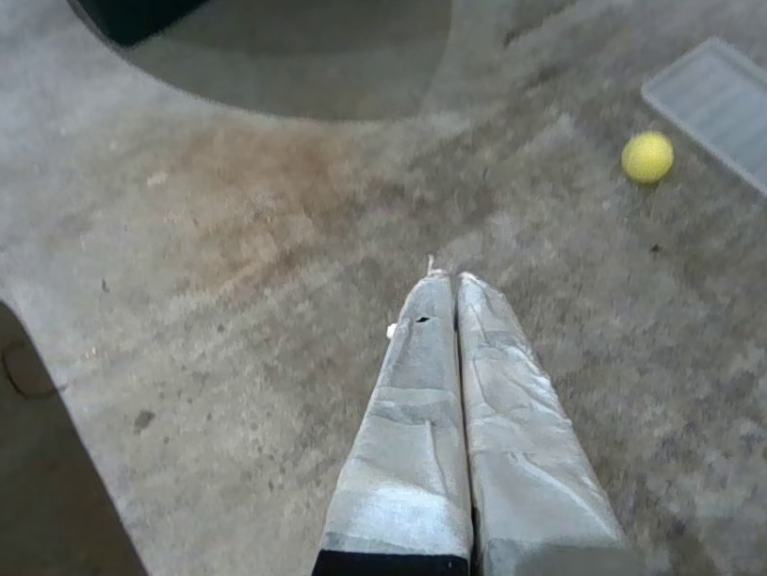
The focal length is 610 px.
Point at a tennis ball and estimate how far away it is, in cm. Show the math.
Pixel: (646, 158)
Edges: (647, 131), (647, 183)
Size in pixels = 183 - 131 = 52 px
True size ≈ 6.8 cm
Depth = focal length * true size / size in pixels = 610 * 6.8 / 52 = 79.8 cm
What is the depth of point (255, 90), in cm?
90.7
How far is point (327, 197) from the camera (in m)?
0.829
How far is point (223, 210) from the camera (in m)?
0.818
